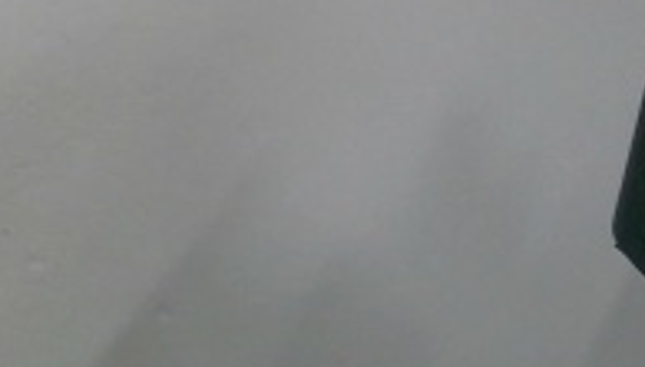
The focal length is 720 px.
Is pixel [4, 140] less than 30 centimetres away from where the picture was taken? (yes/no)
Yes
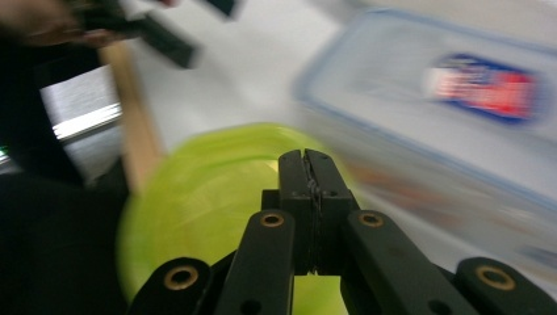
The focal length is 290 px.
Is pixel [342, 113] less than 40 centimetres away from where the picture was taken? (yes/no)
Yes
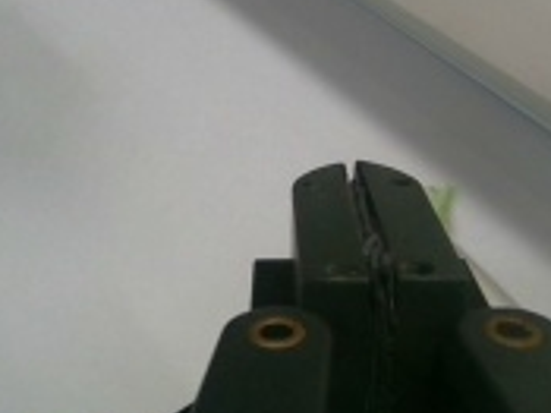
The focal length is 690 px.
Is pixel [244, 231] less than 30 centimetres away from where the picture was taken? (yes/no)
Yes
